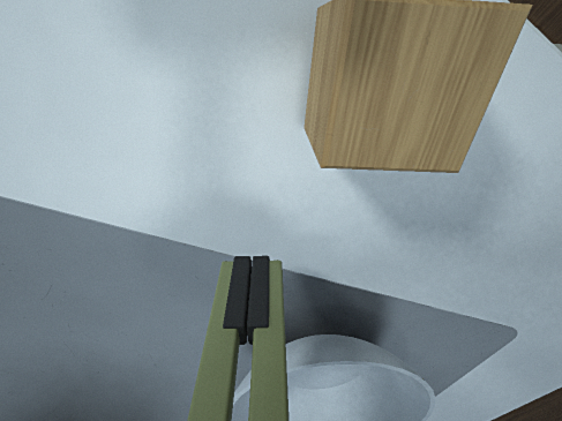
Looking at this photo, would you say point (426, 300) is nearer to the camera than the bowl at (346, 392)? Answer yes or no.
yes
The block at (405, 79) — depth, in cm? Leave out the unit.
6.5
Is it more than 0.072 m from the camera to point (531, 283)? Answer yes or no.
yes
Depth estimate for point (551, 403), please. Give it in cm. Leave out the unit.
183.9
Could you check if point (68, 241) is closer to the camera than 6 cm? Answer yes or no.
no
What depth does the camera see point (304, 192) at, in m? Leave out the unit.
0.131
